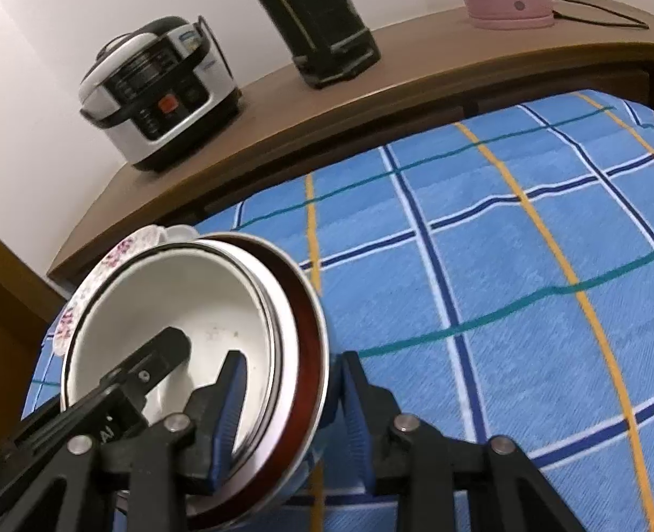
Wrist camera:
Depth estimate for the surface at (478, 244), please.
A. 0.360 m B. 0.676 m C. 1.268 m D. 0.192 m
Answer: D
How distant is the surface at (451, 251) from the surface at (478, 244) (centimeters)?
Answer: 1.8 cm
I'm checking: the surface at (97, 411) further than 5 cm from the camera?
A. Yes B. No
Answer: A
